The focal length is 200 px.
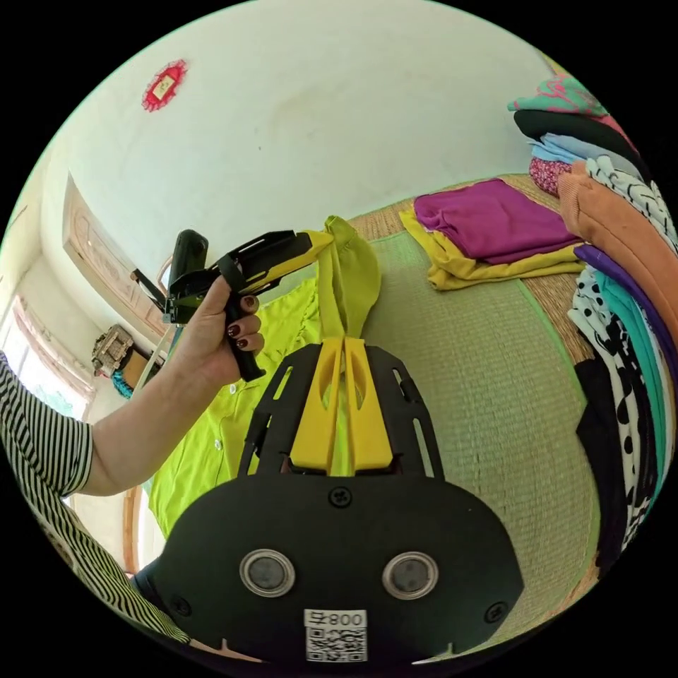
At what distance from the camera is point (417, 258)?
351 mm

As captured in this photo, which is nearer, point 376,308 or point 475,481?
point 475,481

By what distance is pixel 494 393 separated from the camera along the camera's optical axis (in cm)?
16.6

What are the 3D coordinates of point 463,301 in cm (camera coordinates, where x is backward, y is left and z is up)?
(-24.7, -17.6, 6.3)

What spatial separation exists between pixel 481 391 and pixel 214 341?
0.264 meters

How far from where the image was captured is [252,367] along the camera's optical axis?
0.181m

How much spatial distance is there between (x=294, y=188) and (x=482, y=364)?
78.1 cm

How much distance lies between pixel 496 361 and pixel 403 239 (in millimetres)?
355

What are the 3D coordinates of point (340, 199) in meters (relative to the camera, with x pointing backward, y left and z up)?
(-0.603, 0.002, 0.530)

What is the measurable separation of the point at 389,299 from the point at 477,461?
0.866 feet

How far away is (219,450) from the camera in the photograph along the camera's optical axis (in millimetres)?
293

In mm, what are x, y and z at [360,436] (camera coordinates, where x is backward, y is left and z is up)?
(-66, -7, -32)

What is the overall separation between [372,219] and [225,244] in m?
0.661

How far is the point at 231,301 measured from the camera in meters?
0.165

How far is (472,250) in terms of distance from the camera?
0.234 m

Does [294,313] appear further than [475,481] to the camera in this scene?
Yes

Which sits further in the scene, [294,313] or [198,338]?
[294,313]

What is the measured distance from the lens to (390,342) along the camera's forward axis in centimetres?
27.0

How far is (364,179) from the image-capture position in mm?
538

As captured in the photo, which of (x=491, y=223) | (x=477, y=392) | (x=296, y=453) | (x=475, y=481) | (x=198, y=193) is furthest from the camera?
(x=198, y=193)

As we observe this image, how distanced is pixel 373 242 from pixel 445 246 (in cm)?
22.1

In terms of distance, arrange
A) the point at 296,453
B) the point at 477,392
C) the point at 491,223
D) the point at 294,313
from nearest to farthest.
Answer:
the point at 296,453 < the point at 477,392 < the point at 491,223 < the point at 294,313

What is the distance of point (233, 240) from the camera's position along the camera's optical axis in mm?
736
